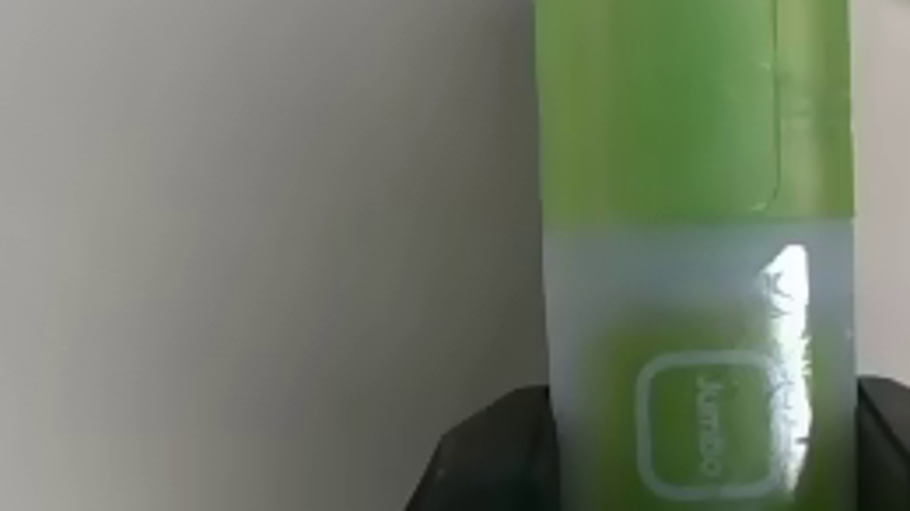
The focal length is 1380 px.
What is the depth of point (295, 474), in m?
0.178
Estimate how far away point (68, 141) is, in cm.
17.9
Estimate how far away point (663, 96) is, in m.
0.107
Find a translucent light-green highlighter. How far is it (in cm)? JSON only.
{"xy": [694, 239], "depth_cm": 10.7}
